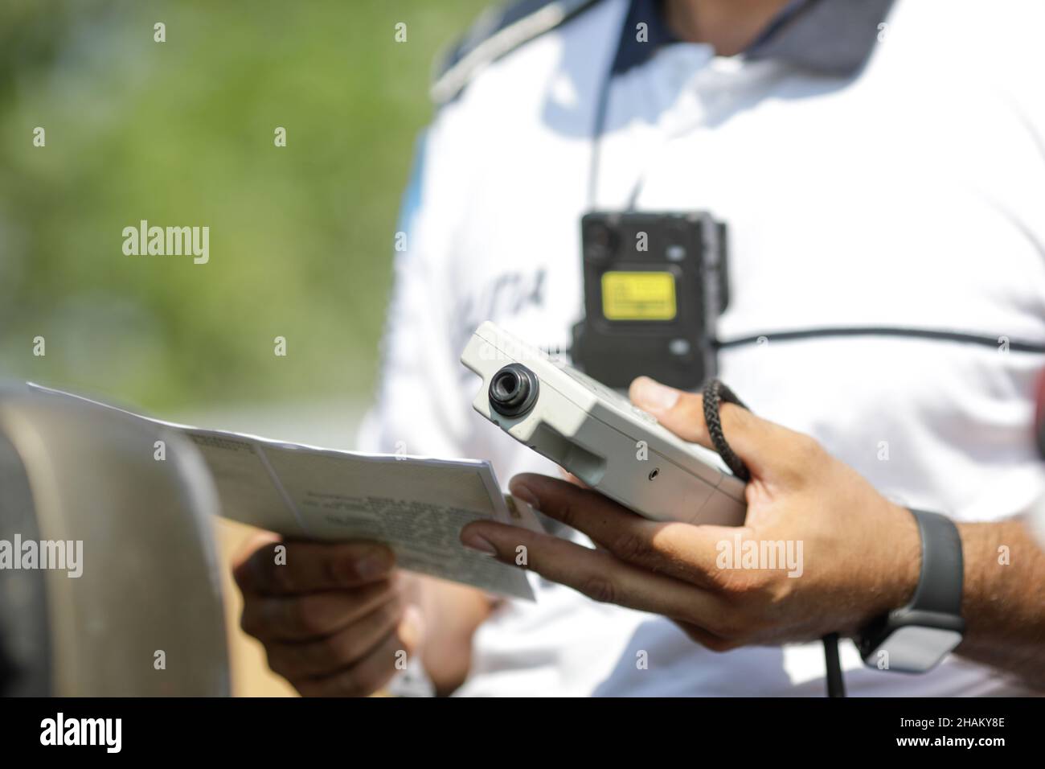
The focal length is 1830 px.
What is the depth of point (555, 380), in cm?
67.1
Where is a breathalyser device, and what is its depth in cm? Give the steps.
Position in the image: (599, 434)
Edges: (463, 352), (741, 522)
Size in the image = √((741 − 463)² + (522 − 352)²) = 326 px
Real size ≈ 12.1 cm
Distance = focal length × real size / size in the image = 1830 × 12.1 / 326 = 67.9 cm
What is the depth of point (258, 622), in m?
0.916
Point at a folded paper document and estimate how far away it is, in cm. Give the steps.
Position in the image: (359, 500)
Edges: (30, 383), (539, 525)
Size in the image = √((539 − 30)² + (525 − 383)²) = 528 px
Real size ≈ 21.9 cm
Distance = focal length × real size / size in the image = 1830 × 21.9 / 528 = 75.9 cm
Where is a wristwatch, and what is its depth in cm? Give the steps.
Position in the image: (924, 610)
Edges: (897, 668), (953, 522)
Size in the image = √((953 − 897)² + (668 − 522)²) = 156 px
Real size ≈ 6.6 cm
Distance = focal length × real size / size in the image = 1830 × 6.6 / 156 = 77.4 cm
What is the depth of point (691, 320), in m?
0.899
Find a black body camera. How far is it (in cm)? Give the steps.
Position in the image: (651, 298)
Edges: (626, 385), (664, 213)
Size in the image = √((664 − 626)² + (385 − 213)²) = 176 px
Real size ≈ 8.7 cm
Distance = focal length × real size / size in the image = 1830 × 8.7 / 176 = 90.5 cm
